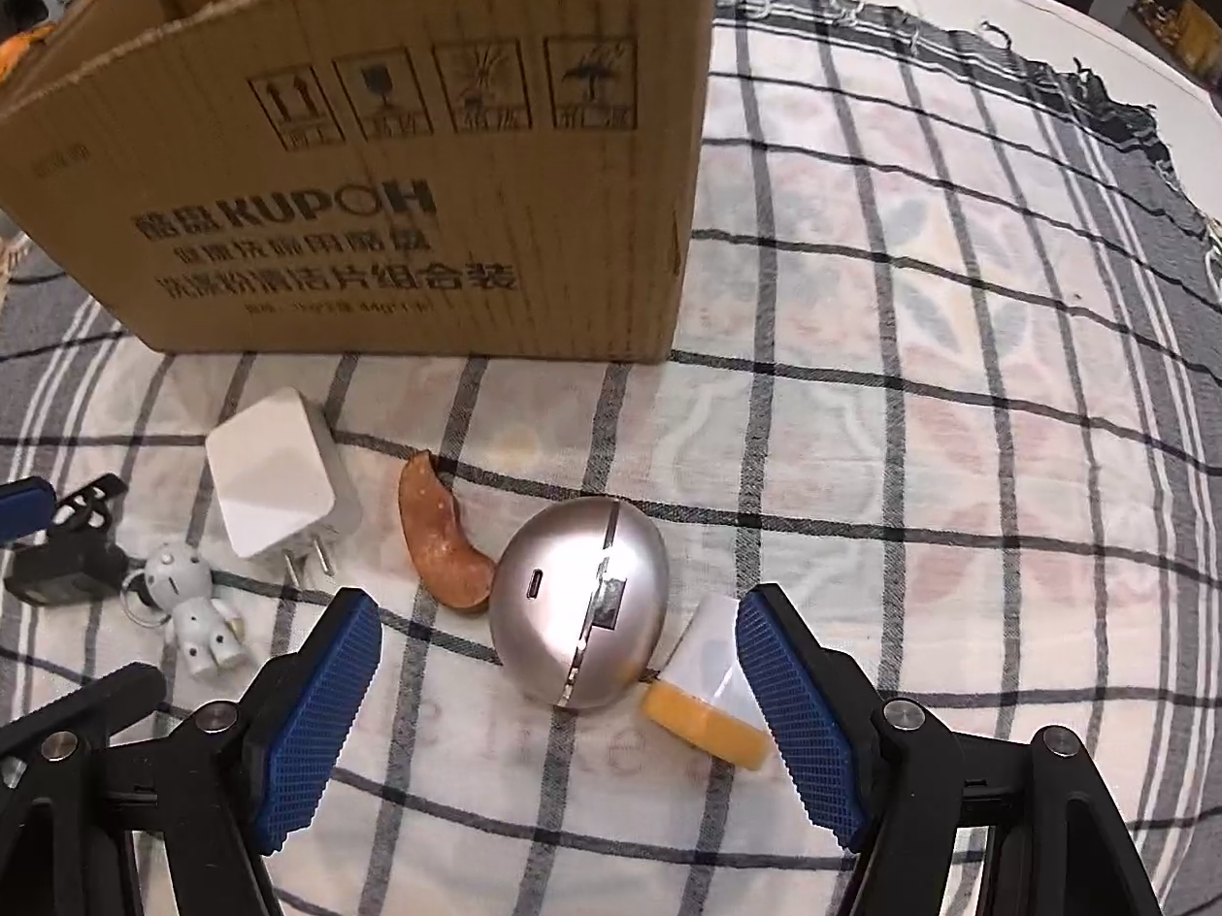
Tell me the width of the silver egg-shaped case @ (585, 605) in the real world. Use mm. Just about 50 millimetres.
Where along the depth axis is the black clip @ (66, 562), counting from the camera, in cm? 18 centimetres or so.
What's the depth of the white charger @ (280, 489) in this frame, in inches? 7 inches or so.
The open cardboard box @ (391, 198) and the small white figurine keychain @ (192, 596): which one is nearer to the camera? Going with the open cardboard box.
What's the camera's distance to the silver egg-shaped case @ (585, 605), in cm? Its depth is about 16 centimetres.
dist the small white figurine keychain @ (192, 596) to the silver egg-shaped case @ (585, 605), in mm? Estimated: 141 millimetres.
